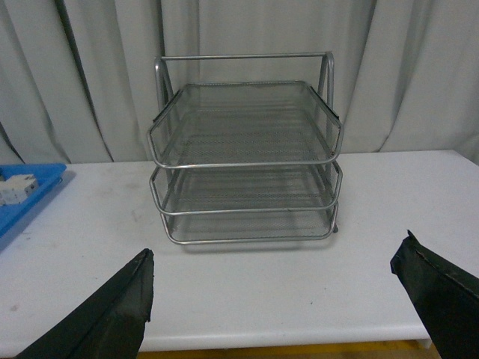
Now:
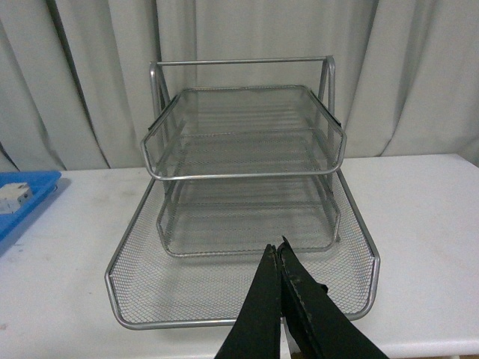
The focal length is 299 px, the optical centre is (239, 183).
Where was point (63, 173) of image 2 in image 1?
[67, 166]
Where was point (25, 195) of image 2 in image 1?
[32, 186]
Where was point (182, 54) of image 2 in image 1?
[185, 49]
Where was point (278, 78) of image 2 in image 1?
[279, 73]
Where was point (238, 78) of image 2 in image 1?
[240, 73]
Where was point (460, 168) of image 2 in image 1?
[457, 164]
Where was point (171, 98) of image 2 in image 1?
[174, 92]
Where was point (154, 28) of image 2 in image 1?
[158, 24]
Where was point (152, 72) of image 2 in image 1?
[156, 67]
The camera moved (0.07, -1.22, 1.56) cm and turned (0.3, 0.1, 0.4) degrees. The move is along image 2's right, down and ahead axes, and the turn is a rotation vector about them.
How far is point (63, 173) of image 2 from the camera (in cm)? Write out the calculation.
Match in image 1: (67, 166)
Lens distortion: small
With the camera's turn undone = (67, 166) rotated by (-0.3, -0.1, -0.4) degrees = (66, 169)
Shift in y = 169 − 173 = -4 px, too small to triangulate
Depth by eye ≈ 74.8 cm
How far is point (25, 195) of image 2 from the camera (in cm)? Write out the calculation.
Match in image 1: (32, 186)
Lens distortion: small
With the camera's turn undone = (32, 186) rotated by (-0.3, -0.1, -0.4) degrees = (31, 189)
Shift in x = 31 − 25 = 6 px, too small to triangulate
Depth by eye ≈ 60.6 cm
